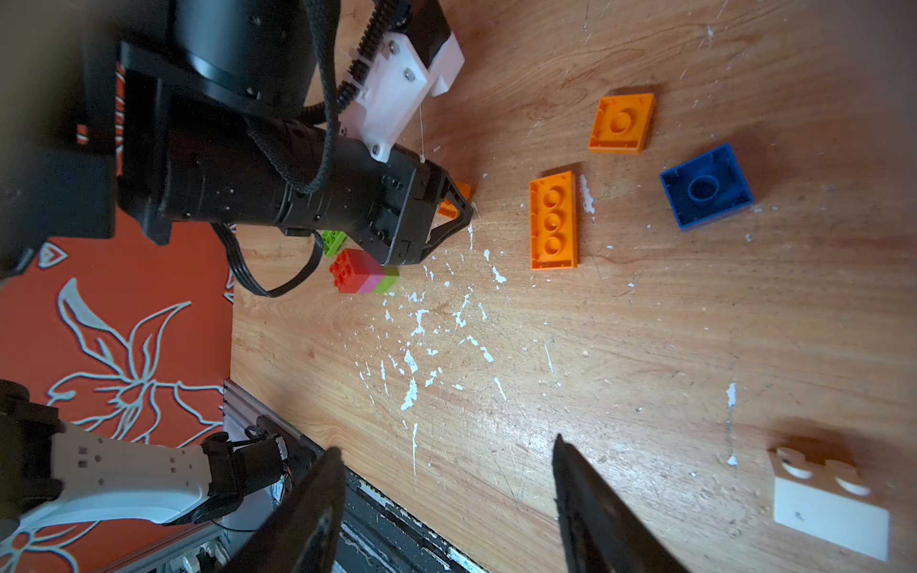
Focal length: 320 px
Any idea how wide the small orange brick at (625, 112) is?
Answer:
Around 34 mm across.
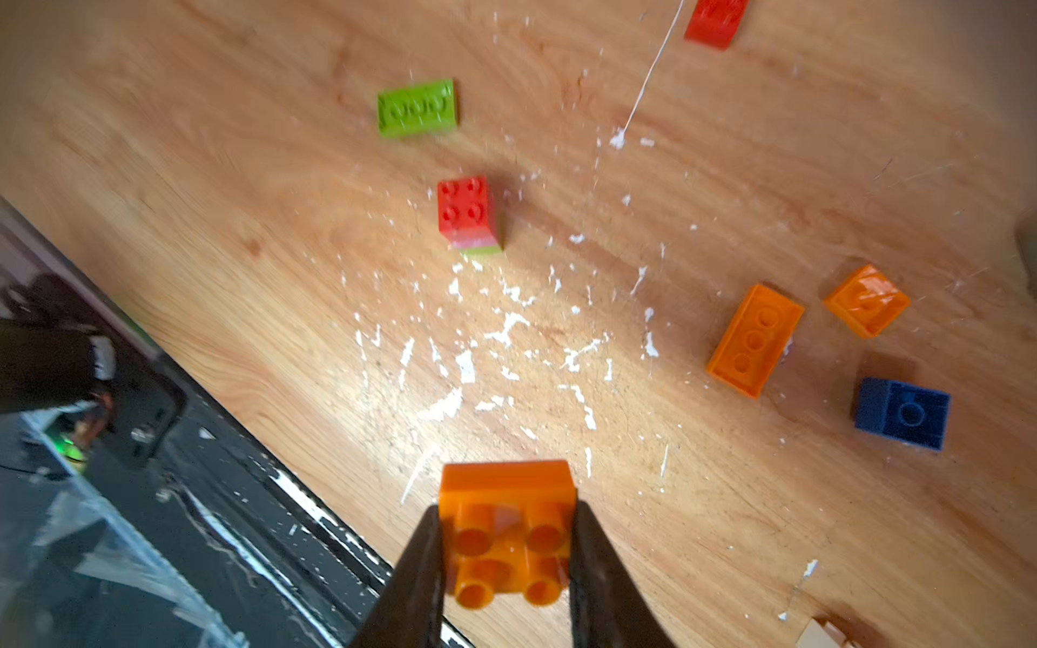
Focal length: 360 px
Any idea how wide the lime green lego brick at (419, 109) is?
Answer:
Around 39 mm across.
